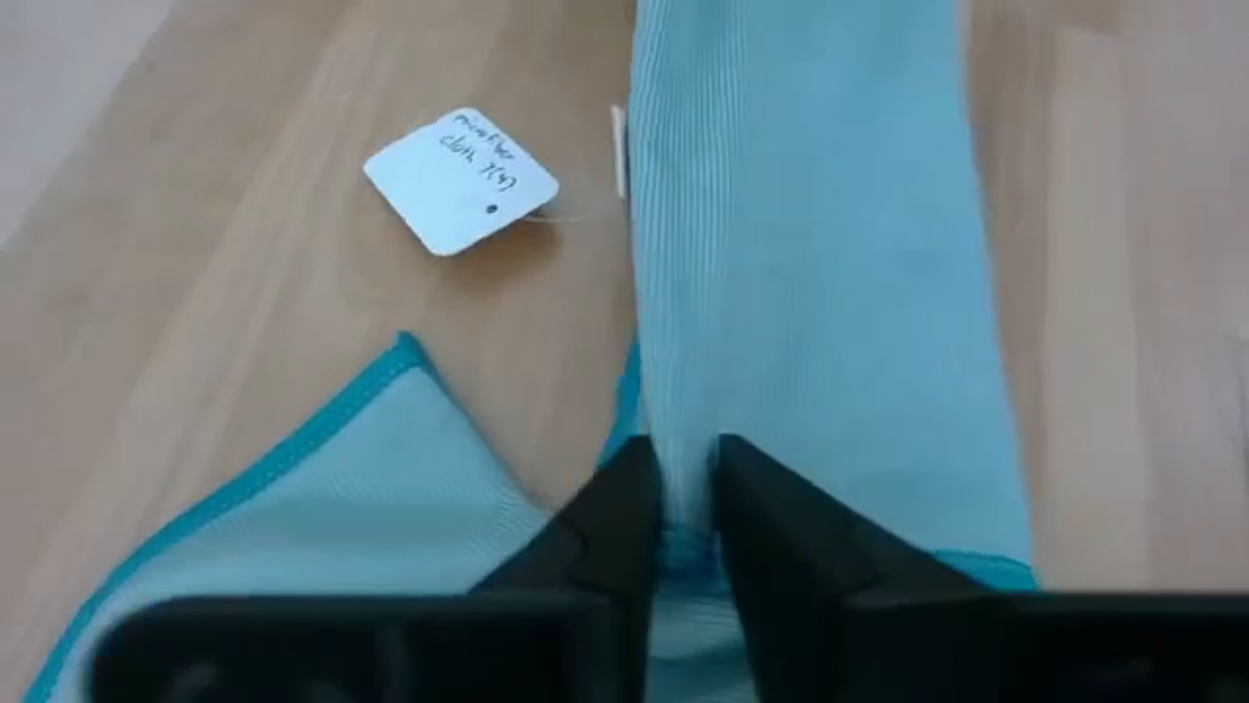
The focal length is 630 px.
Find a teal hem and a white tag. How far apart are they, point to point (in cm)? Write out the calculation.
Teal hem: at (404, 358), depth ≈ 14.5 cm
White tag: at (457, 176), depth ≈ 16.3 cm
Gap across the image ≈ 4.7 cm
Depth gap = 16.3 - 14.5 = 1.8 cm
Distance = √(gap across the image² + depth gap²) = √(4.7² + 1.8²) = 5.0 cm
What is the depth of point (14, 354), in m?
0.144
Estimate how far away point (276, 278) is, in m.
0.154
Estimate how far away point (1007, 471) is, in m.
0.142
